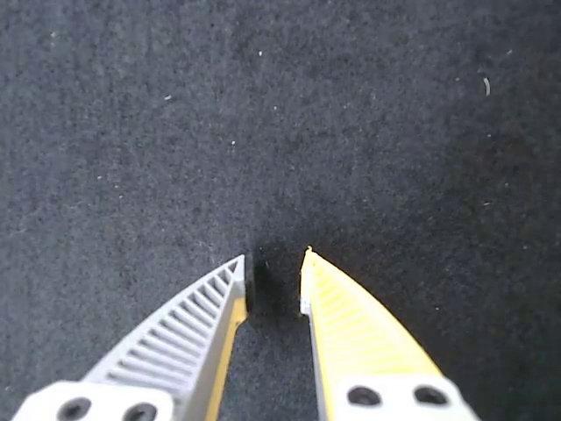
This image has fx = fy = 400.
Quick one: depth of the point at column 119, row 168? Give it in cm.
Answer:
12.7
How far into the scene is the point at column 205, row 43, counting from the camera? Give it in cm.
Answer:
12.1
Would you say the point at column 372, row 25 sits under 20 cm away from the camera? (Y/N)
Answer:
Y
